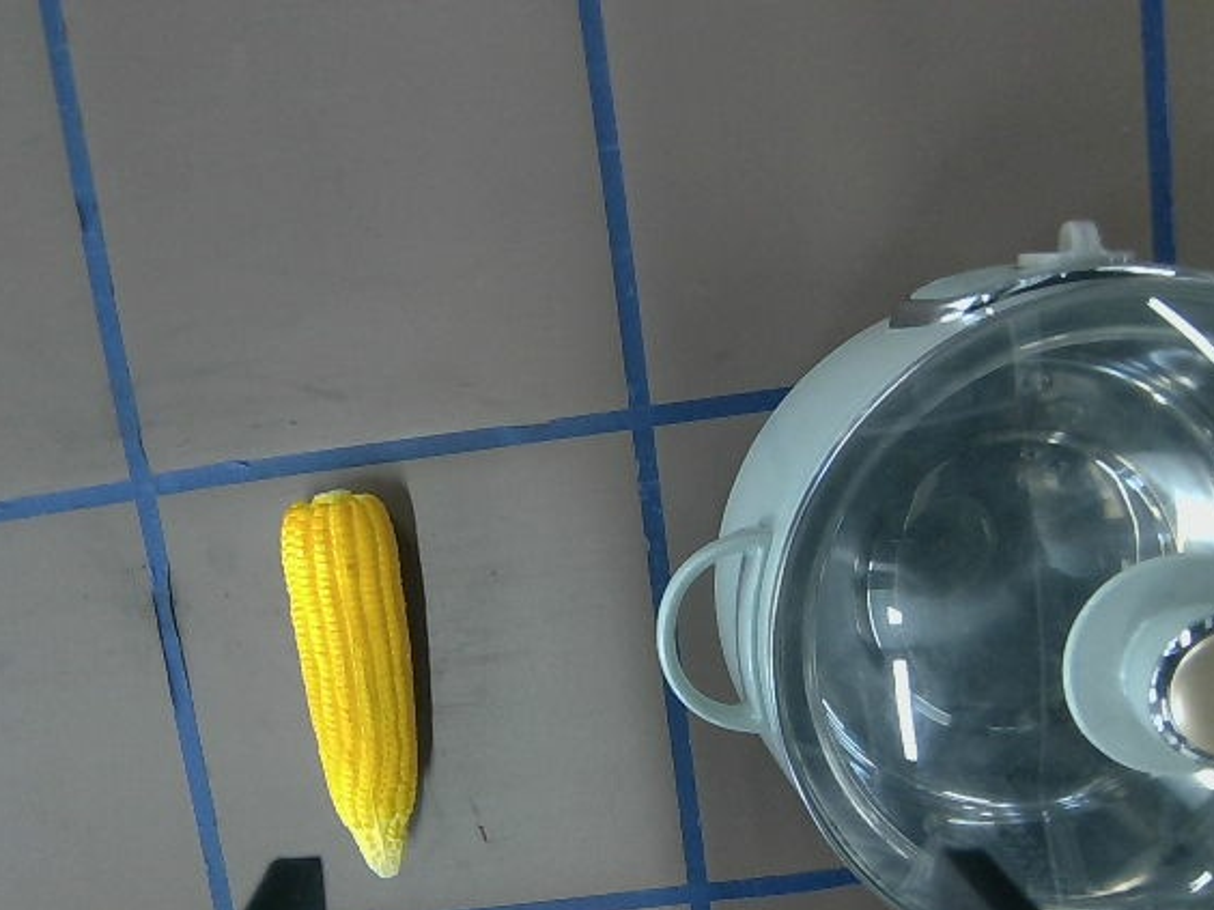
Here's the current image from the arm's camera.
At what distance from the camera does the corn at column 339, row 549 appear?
It's roughly 43 centimeters from the lens.
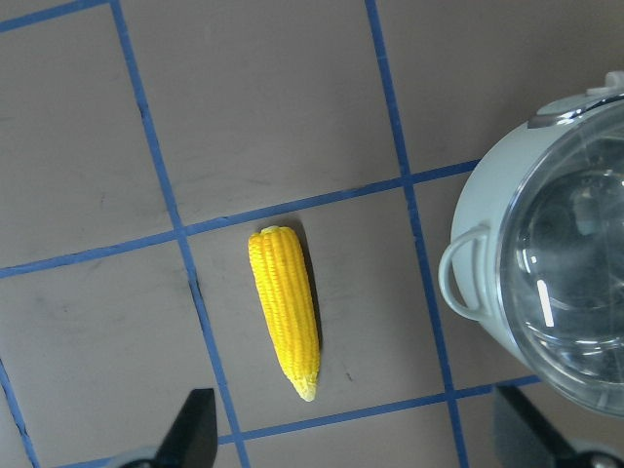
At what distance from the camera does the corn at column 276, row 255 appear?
It's roughly 42 centimeters from the lens.
